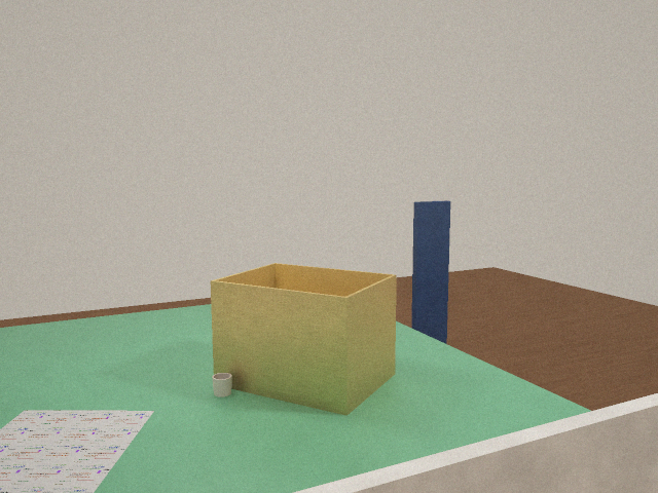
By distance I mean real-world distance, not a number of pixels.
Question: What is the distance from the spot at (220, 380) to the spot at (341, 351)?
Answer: 0.23 m

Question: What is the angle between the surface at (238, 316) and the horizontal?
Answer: 90°

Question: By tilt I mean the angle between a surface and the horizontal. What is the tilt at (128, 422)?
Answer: 0°

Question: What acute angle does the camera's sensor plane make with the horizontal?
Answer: 81°

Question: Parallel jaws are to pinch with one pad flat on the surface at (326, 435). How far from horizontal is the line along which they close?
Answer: 90°

